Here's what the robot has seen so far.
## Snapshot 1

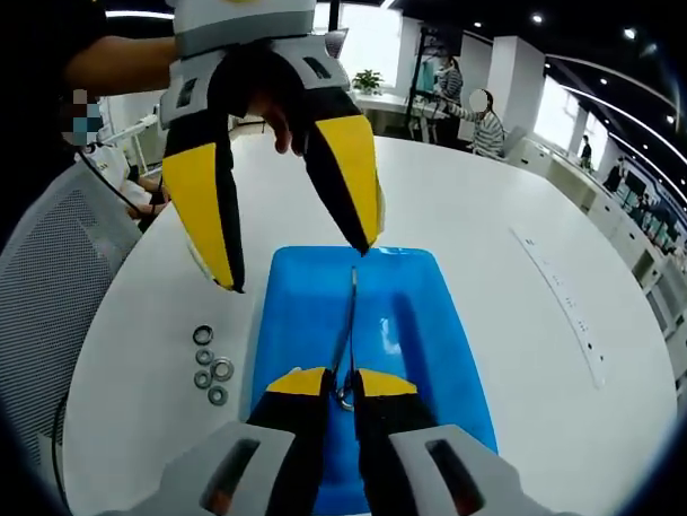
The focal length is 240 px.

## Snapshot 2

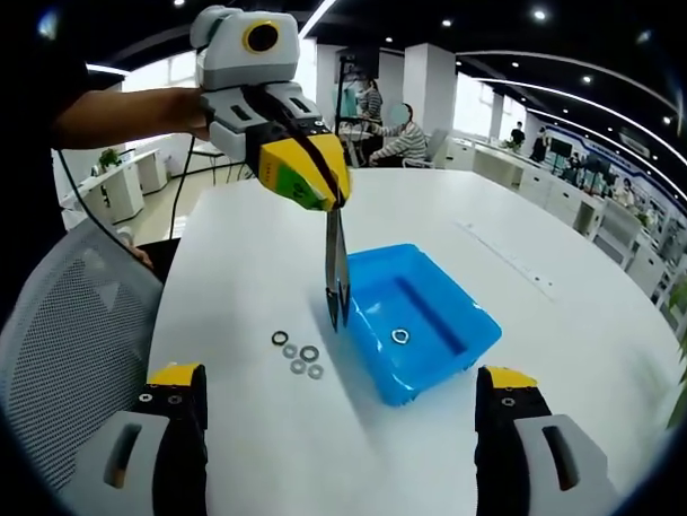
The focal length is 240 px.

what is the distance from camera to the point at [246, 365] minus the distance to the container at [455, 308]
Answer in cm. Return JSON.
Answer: {"result_cm": -3.2}
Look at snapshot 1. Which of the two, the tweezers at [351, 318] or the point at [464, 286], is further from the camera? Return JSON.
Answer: {"result": "point at [464, 286]"}
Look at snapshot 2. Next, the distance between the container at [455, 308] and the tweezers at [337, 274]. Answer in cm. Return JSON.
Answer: {"result_cm": 16.2}
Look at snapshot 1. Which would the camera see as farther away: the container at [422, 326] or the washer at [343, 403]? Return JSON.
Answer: {"result": "container"}
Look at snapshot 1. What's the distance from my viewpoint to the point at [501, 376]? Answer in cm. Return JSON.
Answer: {"result_cm": 15.3}
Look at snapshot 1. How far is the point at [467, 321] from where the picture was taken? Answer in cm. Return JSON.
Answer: {"result_cm": 19.7}
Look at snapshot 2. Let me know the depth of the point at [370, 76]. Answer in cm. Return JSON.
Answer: {"result_cm": 143.8}
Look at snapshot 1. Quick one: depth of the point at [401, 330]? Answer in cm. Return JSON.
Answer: {"result_cm": 18.4}
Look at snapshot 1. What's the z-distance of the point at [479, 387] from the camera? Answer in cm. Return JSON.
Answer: {"result_cm": 10.1}
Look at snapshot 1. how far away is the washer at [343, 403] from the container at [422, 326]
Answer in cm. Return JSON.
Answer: {"result_cm": 8.4}
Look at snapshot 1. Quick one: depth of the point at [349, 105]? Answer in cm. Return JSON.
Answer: {"result_cm": 7.8}
